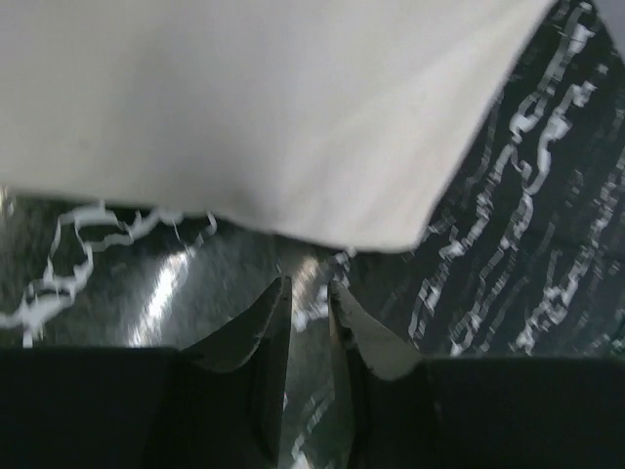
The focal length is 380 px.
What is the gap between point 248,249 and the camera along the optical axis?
0.195 m

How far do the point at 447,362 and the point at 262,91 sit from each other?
0.504ft

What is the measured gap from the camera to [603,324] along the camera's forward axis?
0.449 m

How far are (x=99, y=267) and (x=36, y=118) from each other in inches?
2.46

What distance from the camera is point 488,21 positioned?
0.214 m

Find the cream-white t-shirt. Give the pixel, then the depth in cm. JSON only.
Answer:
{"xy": [272, 107], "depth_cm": 16.8}

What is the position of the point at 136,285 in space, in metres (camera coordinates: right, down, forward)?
(-0.081, 0.022, 0.173)

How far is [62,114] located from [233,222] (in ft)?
0.266

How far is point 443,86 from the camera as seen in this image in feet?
0.696

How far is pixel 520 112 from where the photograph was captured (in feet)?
0.864

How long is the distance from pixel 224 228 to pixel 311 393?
0.428ft

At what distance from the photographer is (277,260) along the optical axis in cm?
20.6

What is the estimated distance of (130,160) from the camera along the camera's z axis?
0.505 feet

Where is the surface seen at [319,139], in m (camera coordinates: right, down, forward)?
(0.003, -0.048, 0.184)

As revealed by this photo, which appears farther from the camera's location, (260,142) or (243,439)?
(260,142)

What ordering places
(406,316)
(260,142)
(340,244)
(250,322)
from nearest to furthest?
(250,322)
(260,142)
(340,244)
(406,316)

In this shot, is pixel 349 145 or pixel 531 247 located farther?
pixel 531 247

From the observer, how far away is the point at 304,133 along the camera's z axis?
179 millimetres
